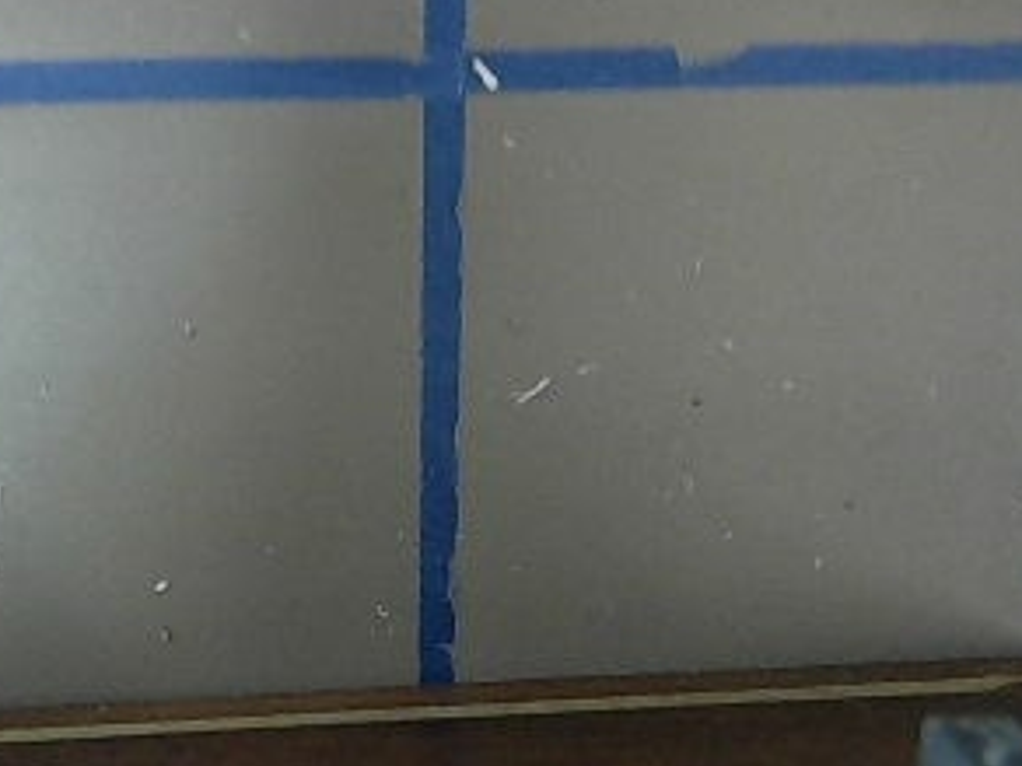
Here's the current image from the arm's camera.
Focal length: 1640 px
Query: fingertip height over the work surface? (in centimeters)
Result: Around 24.2 cm.
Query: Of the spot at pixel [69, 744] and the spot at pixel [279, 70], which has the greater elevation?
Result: The spot at pixel [69, 744].
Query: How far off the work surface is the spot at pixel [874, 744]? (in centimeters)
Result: Around 3.2 cm.
